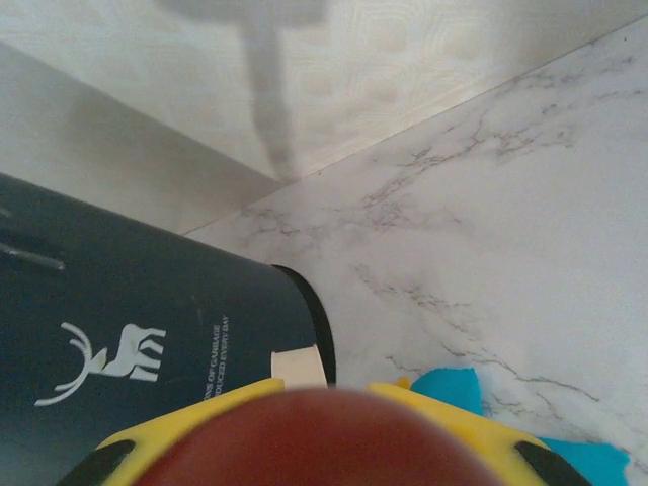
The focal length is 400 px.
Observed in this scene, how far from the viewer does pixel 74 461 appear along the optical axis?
0.604 feet

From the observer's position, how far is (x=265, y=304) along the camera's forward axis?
291mm

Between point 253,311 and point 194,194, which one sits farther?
point 194,194

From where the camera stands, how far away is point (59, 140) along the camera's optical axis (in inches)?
14.64

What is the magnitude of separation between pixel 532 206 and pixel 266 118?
21.0 centimetres

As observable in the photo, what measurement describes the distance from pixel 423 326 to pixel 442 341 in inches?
0.68

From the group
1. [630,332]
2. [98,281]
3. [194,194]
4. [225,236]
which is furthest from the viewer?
[225,236]

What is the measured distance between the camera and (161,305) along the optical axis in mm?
227

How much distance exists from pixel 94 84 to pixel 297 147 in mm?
166

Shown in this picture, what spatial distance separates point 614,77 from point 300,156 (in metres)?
0.24

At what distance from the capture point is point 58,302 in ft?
0.62

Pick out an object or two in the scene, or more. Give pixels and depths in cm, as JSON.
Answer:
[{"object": "dark bin", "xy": [132, 334], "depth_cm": 20.9}]

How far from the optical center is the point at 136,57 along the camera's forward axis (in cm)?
27.2

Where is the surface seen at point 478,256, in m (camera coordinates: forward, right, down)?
(0.251, 0.098, 0.007)

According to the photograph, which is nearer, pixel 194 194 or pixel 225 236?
pixel 194 194

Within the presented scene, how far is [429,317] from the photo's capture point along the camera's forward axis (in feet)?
0.86

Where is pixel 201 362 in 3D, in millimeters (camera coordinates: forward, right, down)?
(232, -71, 68)

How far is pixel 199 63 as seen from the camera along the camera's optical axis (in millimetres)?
275
